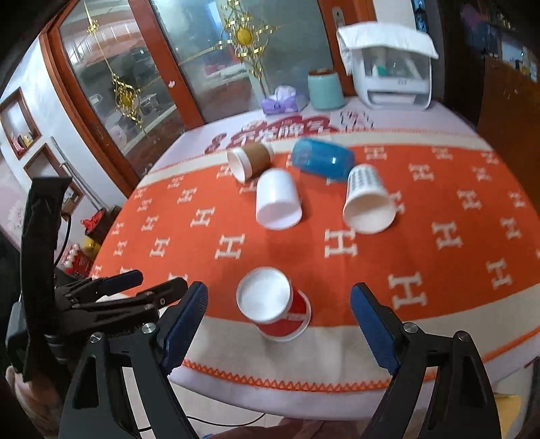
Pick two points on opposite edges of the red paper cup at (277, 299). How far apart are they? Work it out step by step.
Actual size ~ 5.0 cm
Edges: (254, 323), (292, 285)
Size in the image = sqrt((292 - 254)**2 + (323 - 285)**2) = 54 px
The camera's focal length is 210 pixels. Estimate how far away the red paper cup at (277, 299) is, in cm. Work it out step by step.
Depth = focal length * actual size / size in the image = 210 * 5.0 / 54 = 19.4 cm
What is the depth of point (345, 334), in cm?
21.3
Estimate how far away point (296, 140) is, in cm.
50.0
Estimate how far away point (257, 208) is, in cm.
30.8
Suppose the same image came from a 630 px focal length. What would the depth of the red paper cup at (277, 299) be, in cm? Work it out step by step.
Depth = focal length * actual size / size in the image = 630 * 5.0 / 54 = 58.3 cm
